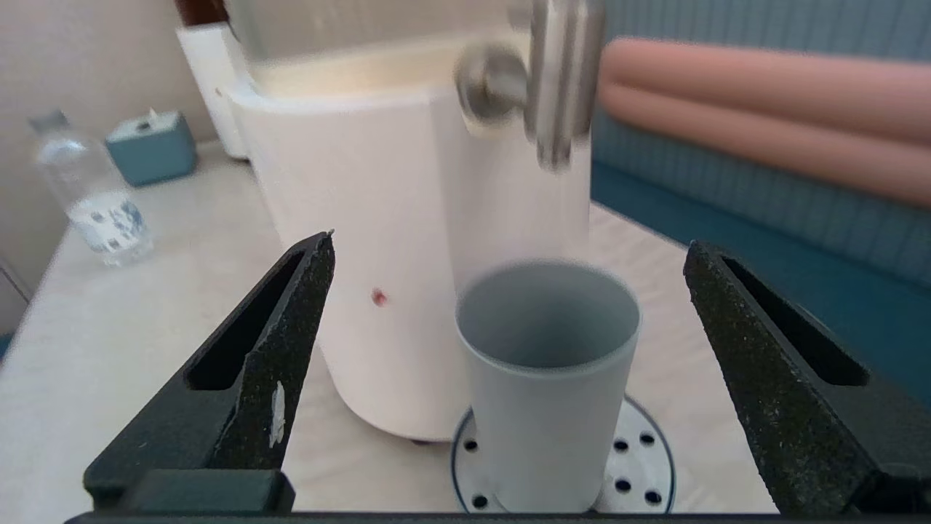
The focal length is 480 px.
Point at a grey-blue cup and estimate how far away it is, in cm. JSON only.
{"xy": [548, 314], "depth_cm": 23.8}
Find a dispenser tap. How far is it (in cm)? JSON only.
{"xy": [544, 88], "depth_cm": 17.5}
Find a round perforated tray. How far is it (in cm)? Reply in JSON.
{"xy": [638, 490], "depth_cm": 24.1}
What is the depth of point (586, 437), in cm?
20.0
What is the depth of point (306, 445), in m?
0.341
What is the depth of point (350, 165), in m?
0.218
